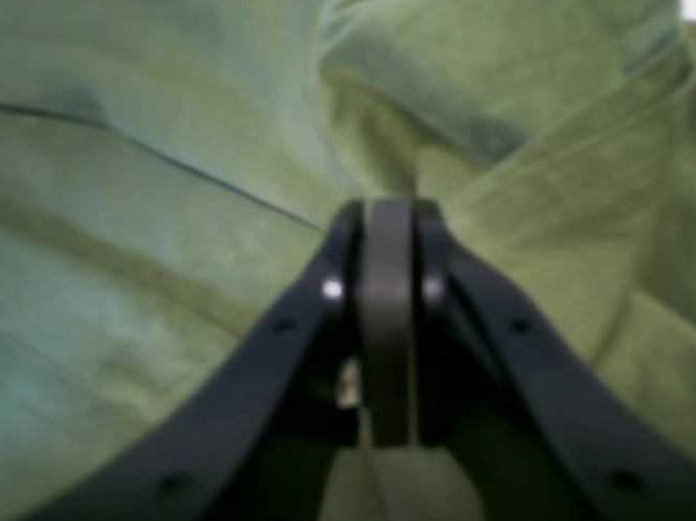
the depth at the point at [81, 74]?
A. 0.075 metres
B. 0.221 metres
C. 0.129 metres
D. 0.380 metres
B
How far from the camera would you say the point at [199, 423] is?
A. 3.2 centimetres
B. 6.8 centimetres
B
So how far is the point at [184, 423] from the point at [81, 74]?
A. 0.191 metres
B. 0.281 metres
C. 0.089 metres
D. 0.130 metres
A
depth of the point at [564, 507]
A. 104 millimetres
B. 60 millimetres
B
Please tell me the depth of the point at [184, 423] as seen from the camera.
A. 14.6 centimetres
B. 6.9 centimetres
B
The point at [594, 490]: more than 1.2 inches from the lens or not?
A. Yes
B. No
A
